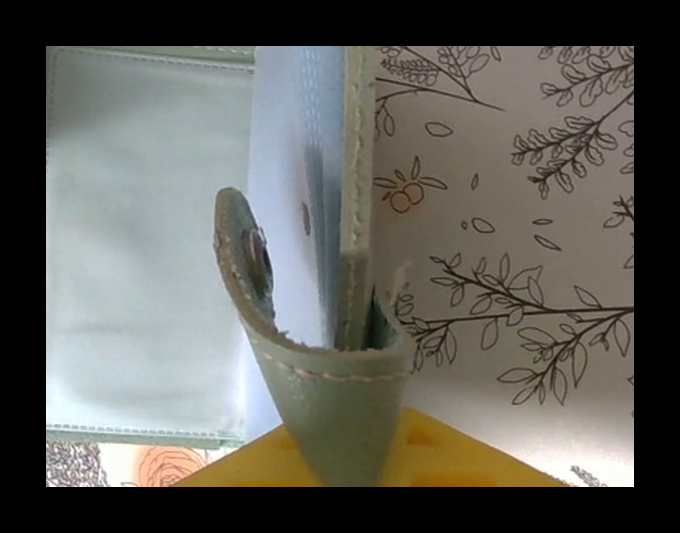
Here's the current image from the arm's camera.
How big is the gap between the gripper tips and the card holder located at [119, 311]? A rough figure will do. 80 mm
